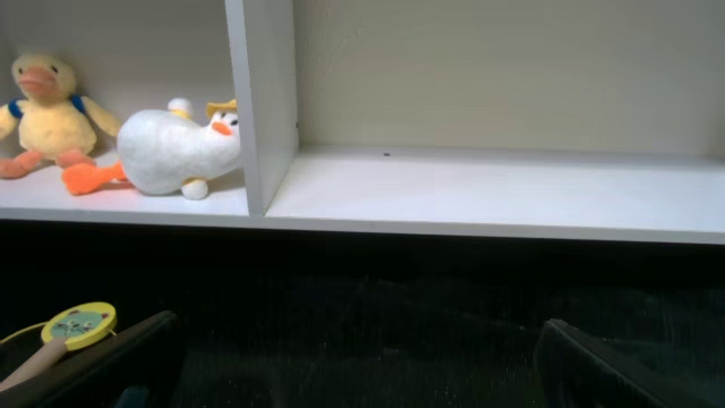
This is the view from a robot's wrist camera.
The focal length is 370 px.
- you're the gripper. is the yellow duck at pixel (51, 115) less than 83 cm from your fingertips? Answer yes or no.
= Yes.
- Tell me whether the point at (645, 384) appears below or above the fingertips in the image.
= Below.
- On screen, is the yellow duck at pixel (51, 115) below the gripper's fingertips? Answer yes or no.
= No.
